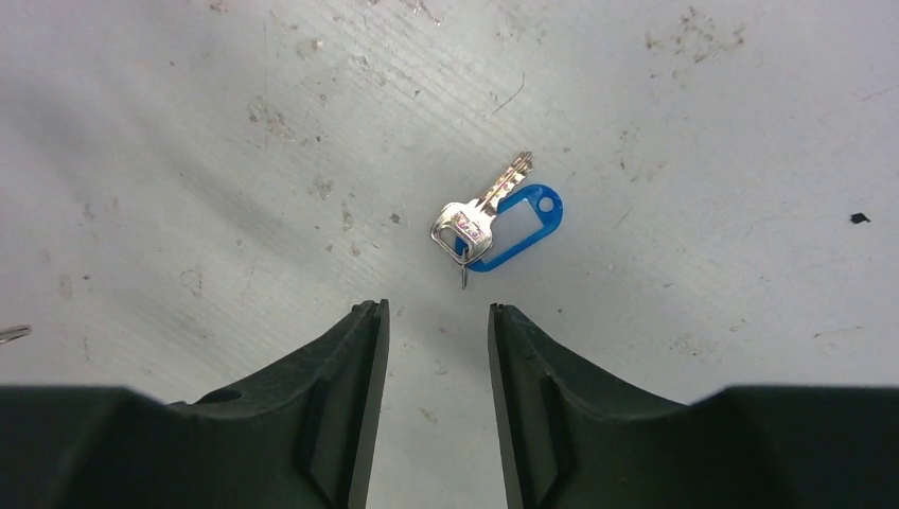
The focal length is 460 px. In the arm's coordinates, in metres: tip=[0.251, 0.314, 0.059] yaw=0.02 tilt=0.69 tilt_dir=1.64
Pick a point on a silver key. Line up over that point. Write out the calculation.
Silver key: pixel (466, 217)
Where the gripper would land: (443, 274)
Gap right in the image ≈ 0.010 m
Gap up in the image ≈ 0.024 m
Image right, in the arm's axes = (cos(yaw), sin(yaw)) = (cos(0.02), sin(0.02)) = (1.000, 0.020)
Image up, in the arm's axes = (-sin(yaw), cos(yaw)) = (-0.020, 1.000)
Move = gap right · image right + gap up · image up = 0.010 · (1.000, 0.020) + 0.024 · (-0.020, 1.000) = (0.010, 0.024) m
Target = tip + move = (0.251, 0.314) + (0.010, 0.024) = (0.261, 0.338) m
Distance to move = √(0.010² + 0.024²) = 0.026 m
Lined up to begin with (within 0.02 m)? 0.026 ≥ 0.02, so no
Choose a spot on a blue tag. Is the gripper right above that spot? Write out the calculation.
Blue tag: pixel (532, 193)
Where the gripper would land: (443, 274)
Gap right in the image ≈ 0.038 m
Gap up in the image ≈ 0.034 m
Image right, in the arm's axes = (cos(yaw), sin(yaw)) = (cos(0.02), sin(0.02)) = (1.000, 0.020)
Image up, in the arm's axes = (-sin(yaw), cos(yaw)) = (-0.020, 1.000)
Move = gap right · image right + gap up · image up = 0.038 · (1.000, 0.020) + 0.034 · (-0.020, 1.000) = (0.037, 0.035) m
Target = tip + move = (0.251, 0.314) + (0.037, 0.035) = (0.288, 0.349) m
Distance to move = √(0.037² + 0.035²) = 0.051 m
Lined up (within 0.02 m)? 0.051 ≥ 0.02, so no
